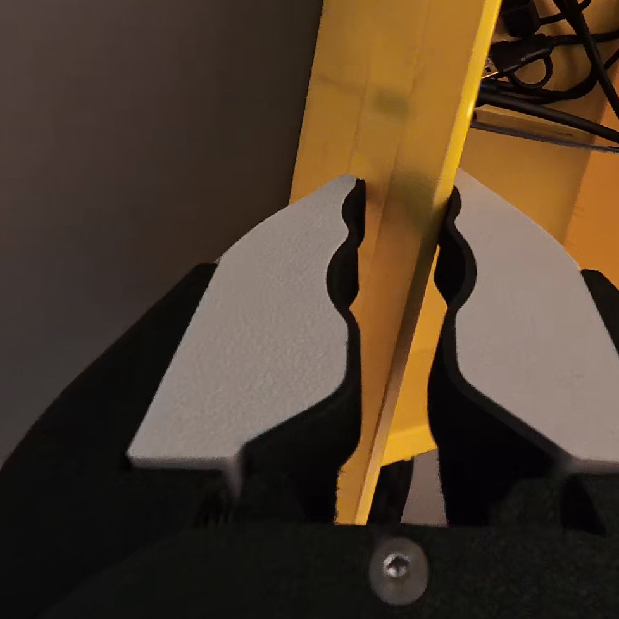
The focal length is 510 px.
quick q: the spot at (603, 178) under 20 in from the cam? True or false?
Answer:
true
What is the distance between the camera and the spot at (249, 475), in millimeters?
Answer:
70 mm
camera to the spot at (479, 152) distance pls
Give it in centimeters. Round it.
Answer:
22 cm
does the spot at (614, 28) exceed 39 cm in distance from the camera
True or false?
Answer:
false
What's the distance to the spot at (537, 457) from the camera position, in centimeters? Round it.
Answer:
6 cm
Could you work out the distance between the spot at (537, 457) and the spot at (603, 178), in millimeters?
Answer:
246 mm
